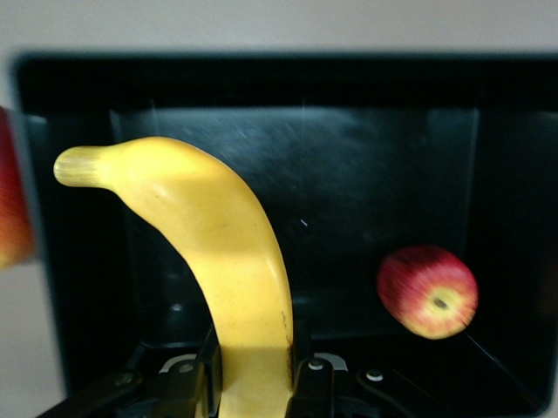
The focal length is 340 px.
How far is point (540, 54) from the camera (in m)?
0.186
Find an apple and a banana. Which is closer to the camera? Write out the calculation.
Apple: at (425, 286), depth ≈ 24.4 cm
Banana: at (179, 187), depth ≈ 12.2 cm
Compare the depths: 12.2 < 24.4
Closer: banana
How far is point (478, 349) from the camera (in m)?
0.299
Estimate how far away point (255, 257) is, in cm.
12.6
